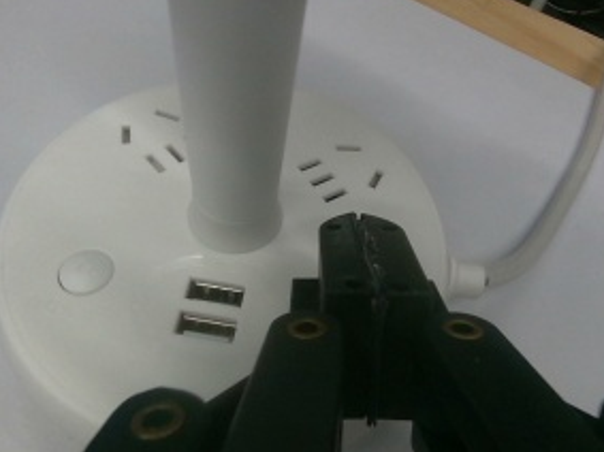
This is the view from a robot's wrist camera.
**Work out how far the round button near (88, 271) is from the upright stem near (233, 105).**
5.6 centimeters

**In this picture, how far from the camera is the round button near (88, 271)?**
10.8 centimeters

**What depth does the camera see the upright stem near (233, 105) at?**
8.3 centimeters

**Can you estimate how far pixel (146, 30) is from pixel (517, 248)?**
18.3 centimeters

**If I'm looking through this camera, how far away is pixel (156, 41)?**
20.8 centimeters

